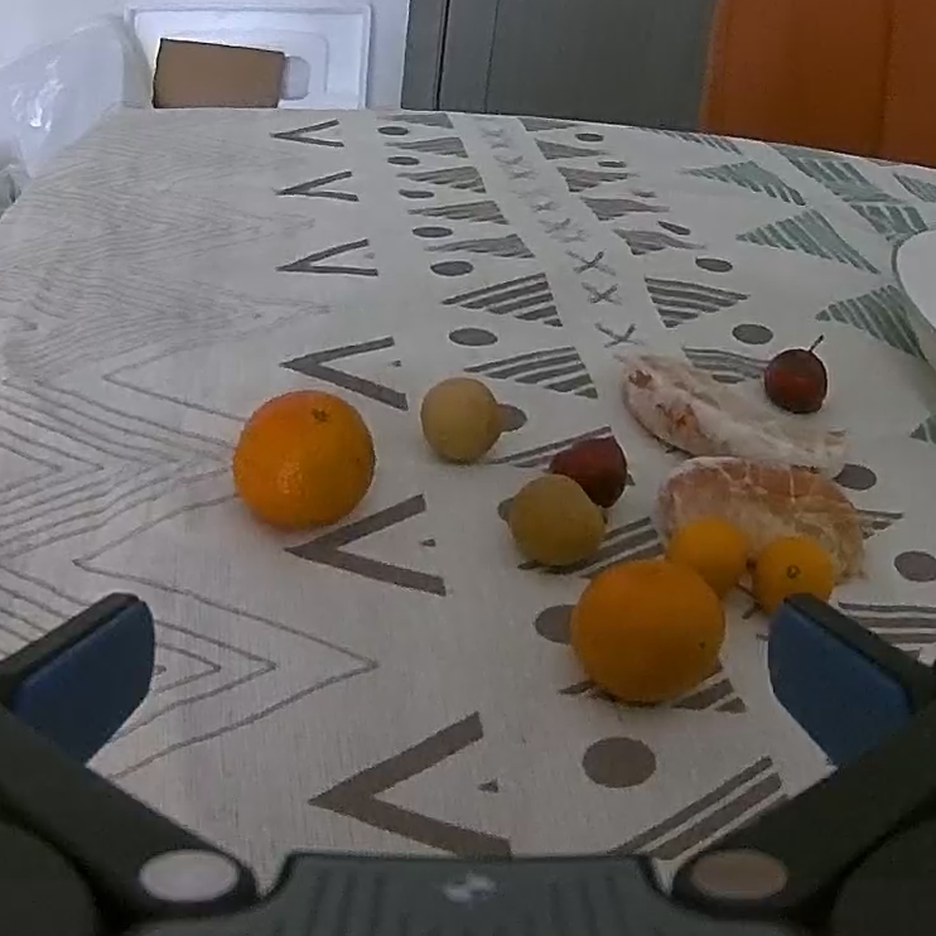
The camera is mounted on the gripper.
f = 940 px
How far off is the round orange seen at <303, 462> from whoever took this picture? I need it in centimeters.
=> 26.0 cm
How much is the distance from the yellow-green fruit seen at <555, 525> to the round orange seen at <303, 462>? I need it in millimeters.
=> 74 mm
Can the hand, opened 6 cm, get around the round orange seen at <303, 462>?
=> Yes
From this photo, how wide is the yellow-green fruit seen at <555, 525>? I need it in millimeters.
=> 28 mm
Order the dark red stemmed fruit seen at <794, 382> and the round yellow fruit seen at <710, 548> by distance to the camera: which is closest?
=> The round yellow fruit
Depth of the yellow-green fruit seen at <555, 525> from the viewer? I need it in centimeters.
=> 26.6 cm
